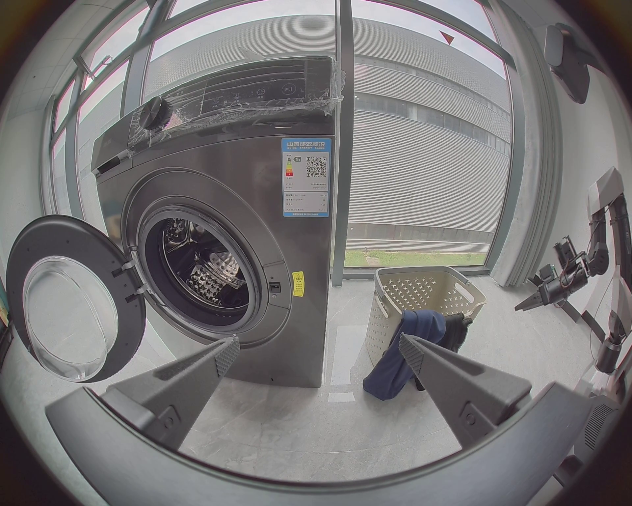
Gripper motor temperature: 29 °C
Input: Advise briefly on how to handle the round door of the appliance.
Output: Swing it gently on its hinge
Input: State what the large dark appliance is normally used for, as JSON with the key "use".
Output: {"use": "washing clothes"}
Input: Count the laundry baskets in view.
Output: One
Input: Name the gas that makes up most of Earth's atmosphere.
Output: Nitrogen
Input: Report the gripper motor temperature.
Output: 29 °C
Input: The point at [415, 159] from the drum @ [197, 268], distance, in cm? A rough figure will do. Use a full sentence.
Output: The point at [415, 159] and the drum @ [197, 268] sit about 126 cm from each other.
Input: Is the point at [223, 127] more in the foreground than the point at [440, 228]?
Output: yes
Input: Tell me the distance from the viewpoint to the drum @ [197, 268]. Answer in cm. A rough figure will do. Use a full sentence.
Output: The distance from the camera to the drum @ [197, 268] comes out to 61 cm.
